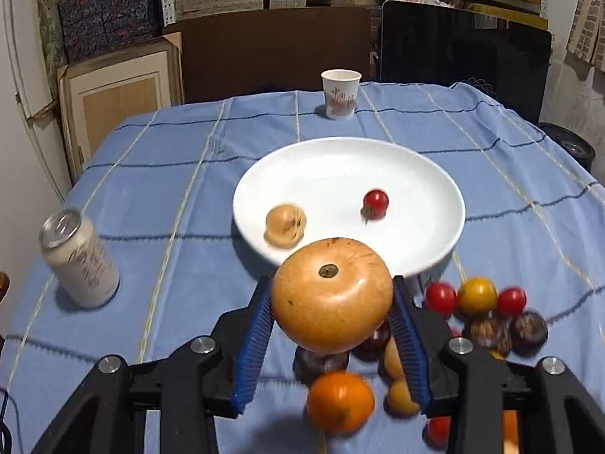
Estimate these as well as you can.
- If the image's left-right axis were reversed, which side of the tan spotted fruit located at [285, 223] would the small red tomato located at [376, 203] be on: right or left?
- left
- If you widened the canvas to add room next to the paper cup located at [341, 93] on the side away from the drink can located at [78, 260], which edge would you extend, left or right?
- right
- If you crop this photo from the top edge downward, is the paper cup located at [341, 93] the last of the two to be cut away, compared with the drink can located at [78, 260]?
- no
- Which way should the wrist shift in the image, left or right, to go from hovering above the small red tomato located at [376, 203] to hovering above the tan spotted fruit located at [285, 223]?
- left
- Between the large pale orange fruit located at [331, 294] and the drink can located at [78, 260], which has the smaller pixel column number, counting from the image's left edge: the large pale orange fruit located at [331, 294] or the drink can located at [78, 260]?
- the drink can
